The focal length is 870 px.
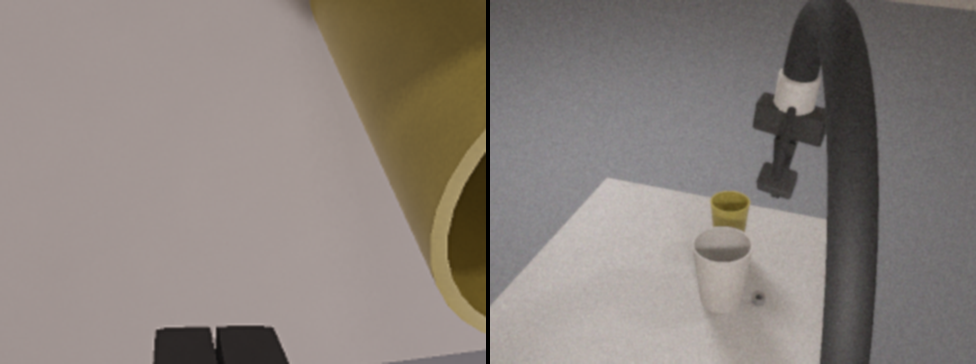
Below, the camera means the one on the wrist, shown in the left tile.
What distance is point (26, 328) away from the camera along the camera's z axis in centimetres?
28.0

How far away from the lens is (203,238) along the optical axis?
275mm

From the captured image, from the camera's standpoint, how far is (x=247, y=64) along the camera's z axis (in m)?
0.24

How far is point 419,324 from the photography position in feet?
1.05

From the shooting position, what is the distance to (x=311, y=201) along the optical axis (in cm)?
27.7

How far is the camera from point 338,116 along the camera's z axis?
26.0 centimetres
